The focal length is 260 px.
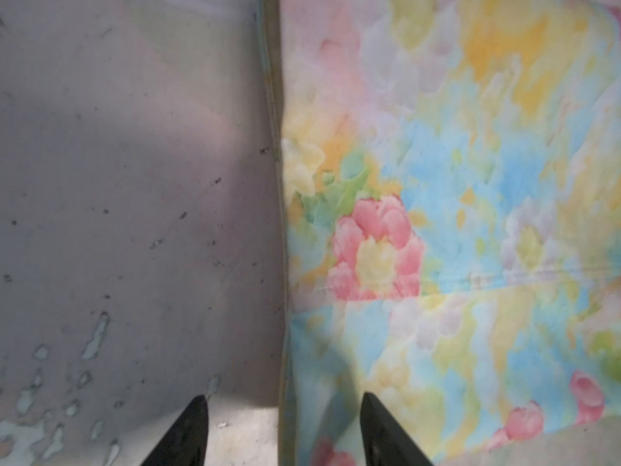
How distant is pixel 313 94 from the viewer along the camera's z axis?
0.313ft

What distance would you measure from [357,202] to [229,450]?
0.106 metres

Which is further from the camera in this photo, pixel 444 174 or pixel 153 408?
pixel 444 174

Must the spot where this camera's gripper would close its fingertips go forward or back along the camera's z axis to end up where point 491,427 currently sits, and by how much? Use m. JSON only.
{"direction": "forward", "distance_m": 0.027}

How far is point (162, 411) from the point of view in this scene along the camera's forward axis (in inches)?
3.51

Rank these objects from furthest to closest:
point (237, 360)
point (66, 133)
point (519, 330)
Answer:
point (519, 330), point (237, 360), point (66, 133)

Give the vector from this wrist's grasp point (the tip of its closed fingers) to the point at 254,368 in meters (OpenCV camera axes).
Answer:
(-0.013, -0.005, 0.013)

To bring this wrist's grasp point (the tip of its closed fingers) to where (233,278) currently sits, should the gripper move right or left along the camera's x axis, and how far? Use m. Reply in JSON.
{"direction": "left", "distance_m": 0.020}

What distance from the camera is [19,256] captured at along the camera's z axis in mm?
73

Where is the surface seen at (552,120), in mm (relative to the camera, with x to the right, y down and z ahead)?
(102, -44, 127)

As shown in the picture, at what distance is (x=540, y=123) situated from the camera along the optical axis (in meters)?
0.125

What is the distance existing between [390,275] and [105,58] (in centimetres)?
12.1

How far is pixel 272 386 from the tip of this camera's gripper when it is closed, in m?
0.018

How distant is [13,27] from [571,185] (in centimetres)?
21.8

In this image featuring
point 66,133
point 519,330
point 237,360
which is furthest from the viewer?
point 519,330

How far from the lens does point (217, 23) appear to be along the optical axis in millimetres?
95

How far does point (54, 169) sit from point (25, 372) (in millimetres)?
63

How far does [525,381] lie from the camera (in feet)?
0.408

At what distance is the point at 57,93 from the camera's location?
3.03 inches

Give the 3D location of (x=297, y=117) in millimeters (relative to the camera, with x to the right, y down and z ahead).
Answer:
(-5, -38, 96)

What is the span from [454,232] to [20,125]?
0.507 feet

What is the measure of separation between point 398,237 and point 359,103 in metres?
0.048

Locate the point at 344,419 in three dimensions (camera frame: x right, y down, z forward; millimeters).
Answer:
(12, 65, 96)

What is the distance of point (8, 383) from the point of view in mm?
72

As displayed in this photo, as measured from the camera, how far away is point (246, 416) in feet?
0.333

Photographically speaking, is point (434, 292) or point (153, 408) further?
point (434, 292)

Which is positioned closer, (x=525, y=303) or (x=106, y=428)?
(x=106, y=428)
